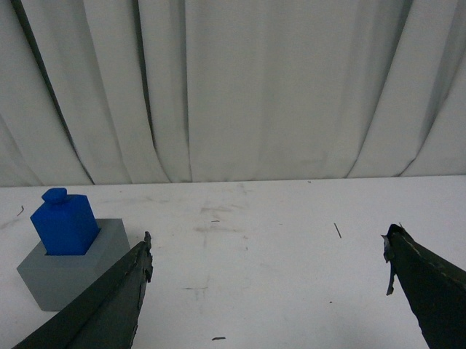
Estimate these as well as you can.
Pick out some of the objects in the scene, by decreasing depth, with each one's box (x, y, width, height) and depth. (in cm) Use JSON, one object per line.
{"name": "gray curtain", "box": [0, 0, 466, 186], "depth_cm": 49.4}
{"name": "gray block", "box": [17, 219, 113, 92], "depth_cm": 33.5}
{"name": "blue block with knob", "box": [31, 188, 68, 67], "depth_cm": 31.6}

